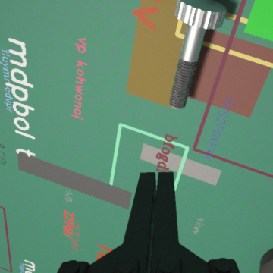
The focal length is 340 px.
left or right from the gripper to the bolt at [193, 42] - right
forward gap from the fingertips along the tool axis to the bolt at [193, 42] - 0.163 metres
